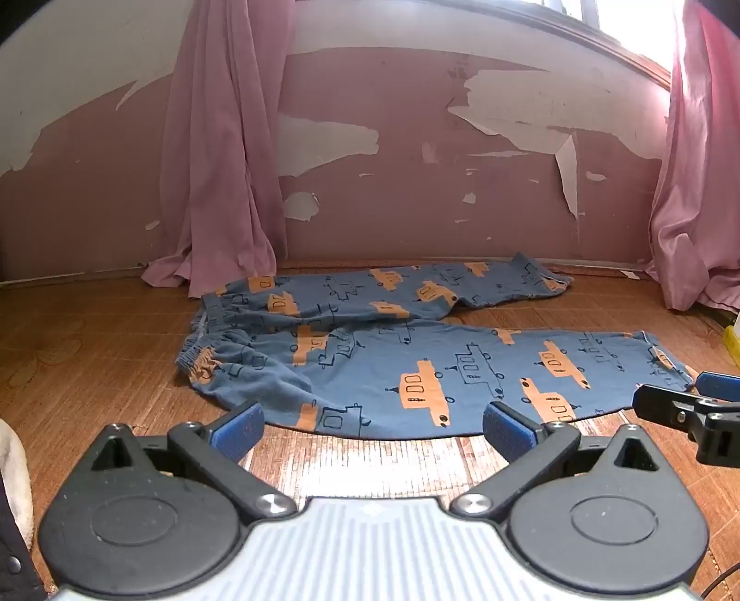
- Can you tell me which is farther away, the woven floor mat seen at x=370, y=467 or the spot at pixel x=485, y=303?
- the spot at pixel x=485, y=303
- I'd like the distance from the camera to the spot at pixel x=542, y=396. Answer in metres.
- 0.307 m
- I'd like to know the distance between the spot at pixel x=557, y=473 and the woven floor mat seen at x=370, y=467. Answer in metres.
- 0.181 m
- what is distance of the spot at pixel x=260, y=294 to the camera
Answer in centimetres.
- 43.7 cm
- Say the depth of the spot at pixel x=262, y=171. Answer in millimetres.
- 555 mm
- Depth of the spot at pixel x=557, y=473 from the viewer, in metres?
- 0.072 m
